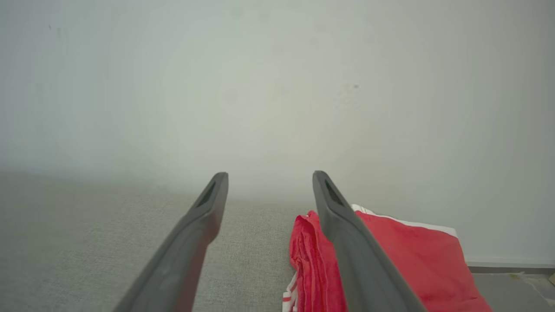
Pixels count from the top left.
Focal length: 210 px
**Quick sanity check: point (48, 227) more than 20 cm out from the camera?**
yes

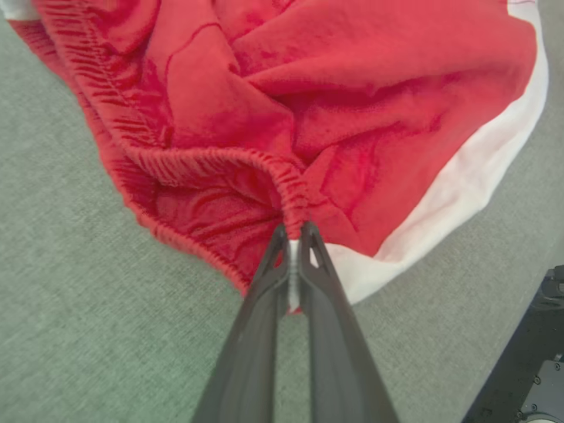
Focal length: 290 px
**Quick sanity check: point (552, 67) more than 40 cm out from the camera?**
no

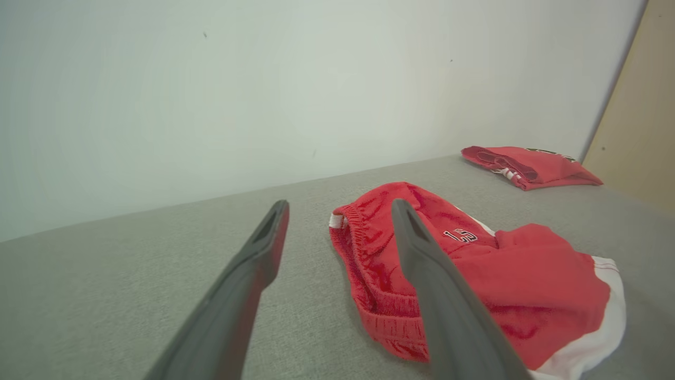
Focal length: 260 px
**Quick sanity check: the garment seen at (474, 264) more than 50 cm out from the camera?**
no

